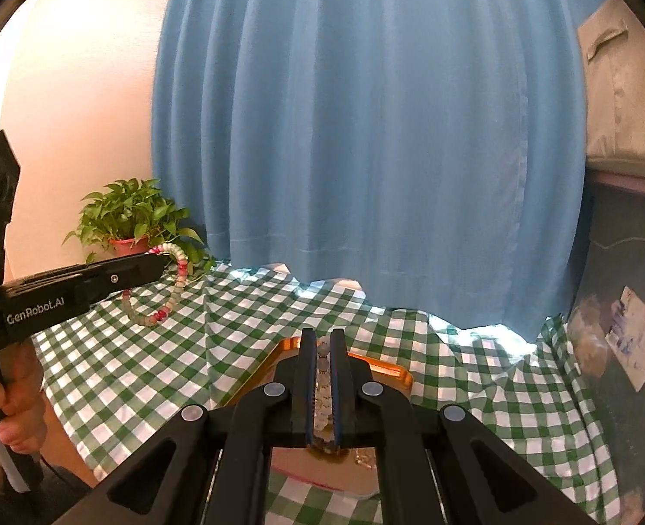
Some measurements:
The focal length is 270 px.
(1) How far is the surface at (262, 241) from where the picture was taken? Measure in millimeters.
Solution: Looks like 741 mm.
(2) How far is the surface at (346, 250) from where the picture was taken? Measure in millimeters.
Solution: Looks like 680 mm.
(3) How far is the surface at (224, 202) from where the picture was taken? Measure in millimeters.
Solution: Looks like 717 mm.
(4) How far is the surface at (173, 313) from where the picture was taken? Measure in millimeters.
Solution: Looks like 548 mm.
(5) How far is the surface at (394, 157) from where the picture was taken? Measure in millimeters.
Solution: Looks like 481 mm.
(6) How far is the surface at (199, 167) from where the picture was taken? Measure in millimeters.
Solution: Looks like 722 mm.
